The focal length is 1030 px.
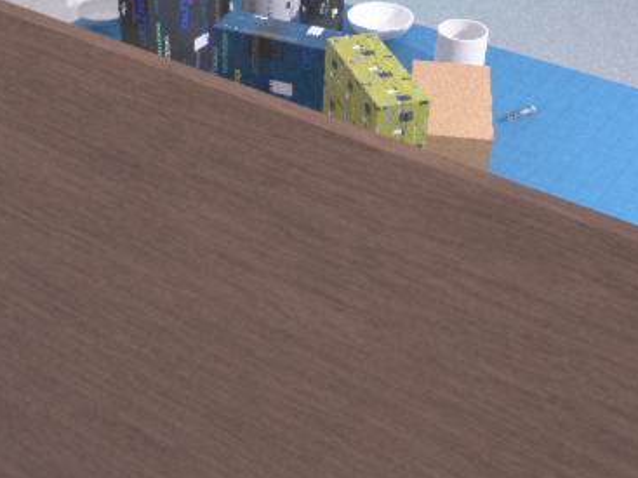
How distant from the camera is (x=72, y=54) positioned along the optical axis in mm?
995

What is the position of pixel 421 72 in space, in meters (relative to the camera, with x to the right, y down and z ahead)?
(0.148, -0.241, 1.494)

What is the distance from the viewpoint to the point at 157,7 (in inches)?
57.95

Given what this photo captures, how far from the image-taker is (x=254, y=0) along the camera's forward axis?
5.173 ft

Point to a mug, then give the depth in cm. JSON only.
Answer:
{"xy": [465, 47], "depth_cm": 158.8}

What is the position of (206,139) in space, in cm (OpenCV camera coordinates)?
(-10.5, -9.2, 95.0)

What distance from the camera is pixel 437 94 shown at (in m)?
1.443

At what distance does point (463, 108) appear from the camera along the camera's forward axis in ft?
4.640

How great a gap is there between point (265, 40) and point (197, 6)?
279 millimetres

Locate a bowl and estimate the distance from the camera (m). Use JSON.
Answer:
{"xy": [99, 11], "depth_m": 1.800}

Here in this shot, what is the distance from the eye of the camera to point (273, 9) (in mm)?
1582

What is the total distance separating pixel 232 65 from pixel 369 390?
0.549 m

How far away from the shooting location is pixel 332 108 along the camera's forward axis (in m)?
1.304

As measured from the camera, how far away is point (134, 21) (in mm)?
1482
